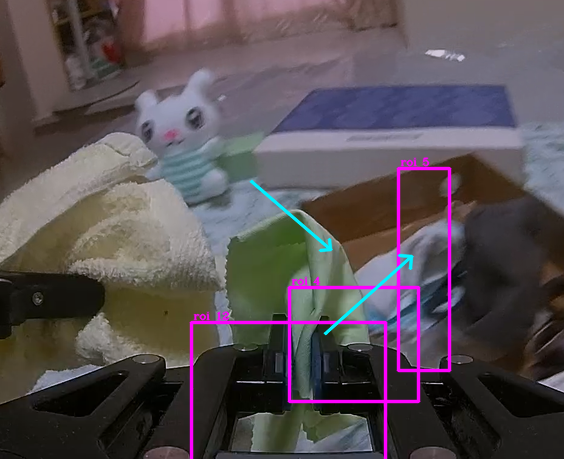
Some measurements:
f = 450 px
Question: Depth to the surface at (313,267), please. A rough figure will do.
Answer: 131 mm

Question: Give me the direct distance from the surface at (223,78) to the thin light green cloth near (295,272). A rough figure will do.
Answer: 1357 mm

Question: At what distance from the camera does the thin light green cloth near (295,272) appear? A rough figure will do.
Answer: 139 mm

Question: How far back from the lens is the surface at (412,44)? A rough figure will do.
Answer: 1273 mm

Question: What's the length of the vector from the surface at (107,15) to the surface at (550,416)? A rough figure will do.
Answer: 2487 mm

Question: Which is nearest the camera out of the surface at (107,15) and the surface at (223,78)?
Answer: the surface at (223,78)

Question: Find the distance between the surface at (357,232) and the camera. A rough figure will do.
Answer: 488 mm

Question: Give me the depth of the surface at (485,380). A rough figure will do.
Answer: 79 mm

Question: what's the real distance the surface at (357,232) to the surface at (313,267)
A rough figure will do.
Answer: 364 mm

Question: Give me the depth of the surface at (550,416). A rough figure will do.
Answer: 61 mm

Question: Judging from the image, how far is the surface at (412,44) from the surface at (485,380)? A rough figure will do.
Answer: 1381 mm

